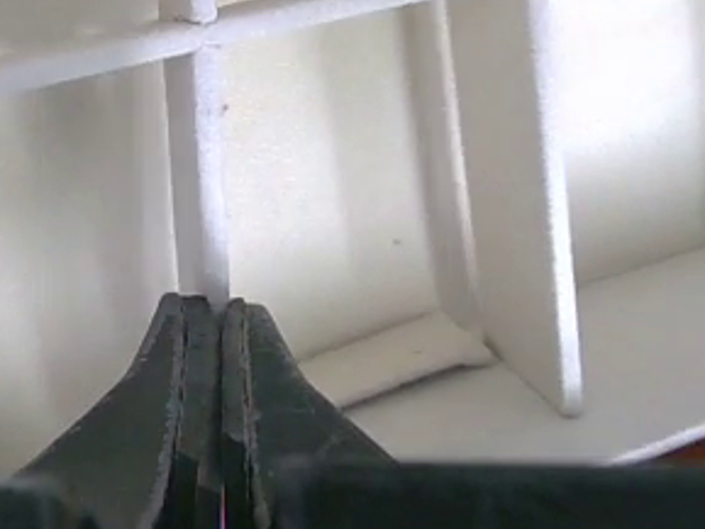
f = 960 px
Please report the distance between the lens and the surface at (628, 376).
193 mm

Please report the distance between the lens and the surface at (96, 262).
183 mm

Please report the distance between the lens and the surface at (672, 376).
191 mm

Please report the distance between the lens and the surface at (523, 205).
178 mm

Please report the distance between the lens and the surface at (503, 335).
197 mm

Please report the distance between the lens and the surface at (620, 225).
222 mm

